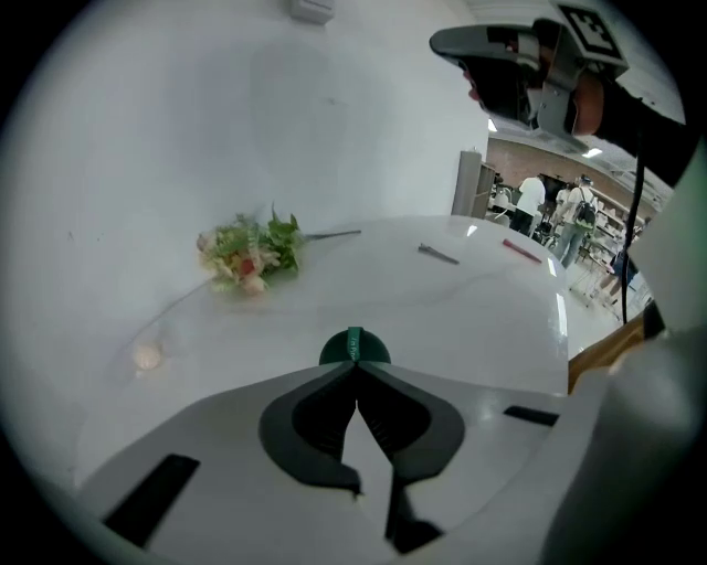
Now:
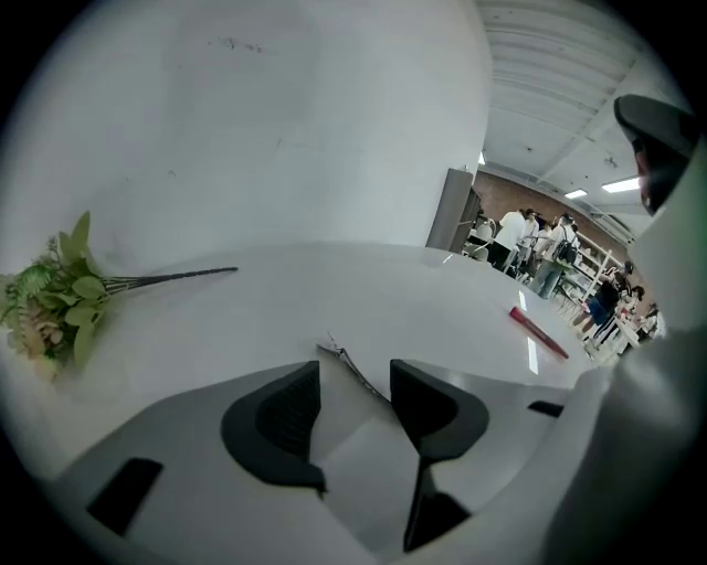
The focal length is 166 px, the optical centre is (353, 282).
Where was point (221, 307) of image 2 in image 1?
[364, 243]
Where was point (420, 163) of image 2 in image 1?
[437, 155]
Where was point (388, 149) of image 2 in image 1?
[415, 152]
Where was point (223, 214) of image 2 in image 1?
[342, 204]
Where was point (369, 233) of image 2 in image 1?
[409, 210]
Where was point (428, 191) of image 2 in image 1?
[445, 173]
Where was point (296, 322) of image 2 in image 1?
[401, 244]
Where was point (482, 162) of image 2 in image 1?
[493, 130]
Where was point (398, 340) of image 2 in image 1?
[443, 247]
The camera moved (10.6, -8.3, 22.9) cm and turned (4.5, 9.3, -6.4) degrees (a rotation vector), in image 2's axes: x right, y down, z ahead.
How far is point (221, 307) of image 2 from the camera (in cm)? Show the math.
Same point in image 1: (364, 243)
Lens distortion: too large to triangulate
Estimated depth ≈ 14.1 cm
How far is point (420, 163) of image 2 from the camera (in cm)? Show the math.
Same point in image 1: (437, 155)
Lens distortion: too large to triangulate
Estimated depth ≈ 48.9 cm
